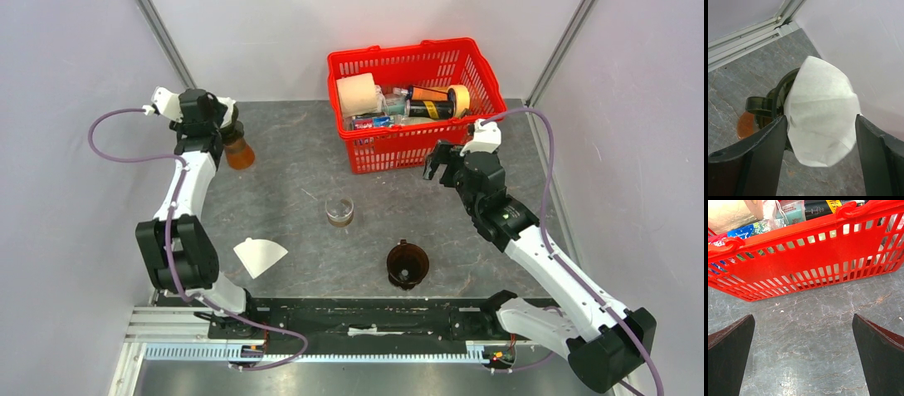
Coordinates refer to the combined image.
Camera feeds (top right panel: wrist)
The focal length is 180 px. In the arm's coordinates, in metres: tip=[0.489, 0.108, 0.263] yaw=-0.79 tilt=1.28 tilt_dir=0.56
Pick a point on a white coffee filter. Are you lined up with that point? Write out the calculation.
White coffee filter: pixel (821, 110)
Spot straight below the gripper: (807, 124)
Offset right in the picture ~ 0.010 m
Offset up in the picture ~ 0.013 m
Picture right, in the arm's axes = (cos(yaw), sin(yaw)) = (cos(-0.79), sin(-0.79)) = (0.704, -0.710)
Picture up, in the arm's axes = (-sin(yaw), cos(yaw)) = (0.710, 0.704)
Move = offset right * picture right + offset up * picture up = 0.010 * (0.704, -0.710) + 0.013 * (0.710, 0.704) = (0.016, 0.002) m
Goal = tip + move = (0.489, 0.108) + (0.016, 0.002) = (0.505, 0.110) m
Length of the move = sqrt(0.016**2 + 0.002**2) = 0.016 m
Lined up (within 0.02 m)? 0.016 < 0.02, so yes
